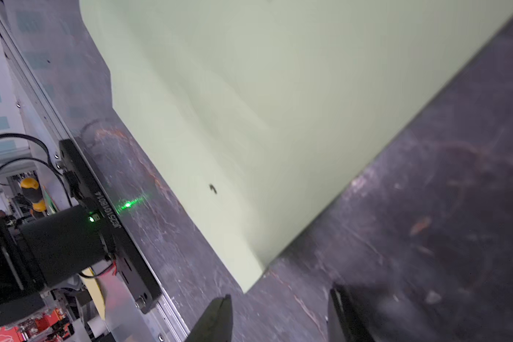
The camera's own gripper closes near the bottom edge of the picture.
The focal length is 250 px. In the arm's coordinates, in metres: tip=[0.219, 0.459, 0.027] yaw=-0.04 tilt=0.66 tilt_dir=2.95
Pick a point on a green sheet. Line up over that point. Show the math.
Green sheet: pixel (275, 69)
Going straight down, the gripper lands at: (301, 289)
Gap right in the image ≈ -0.008 m
Gap up in the image ≈ 0.084 m
Image right, in the arm's axes = (cos(yaw), sin(yaw)) = (cos(-0.04), sin(-0.04)) = (0.999, -0.040)
Image up, in the arm's axes = (-sin(yaw), cos(yaw)) = (0.040, 0.999)
Move = gap right × image right + gap up × image up = -0.008 × (0.999, -0.040) + 0.084 × (0.040, 0.999) = (-0.005, 0.084) m
Goal = tip + move = (0.219, 0.459) + (-0.005, 0.084) = (0.214, 0.543) m
Distance to move = √((-0.005)² + 0.084²) = 0.084 m
Lined up before moving (within 0.02 m)? 0.084 ≥ 0.02, so no
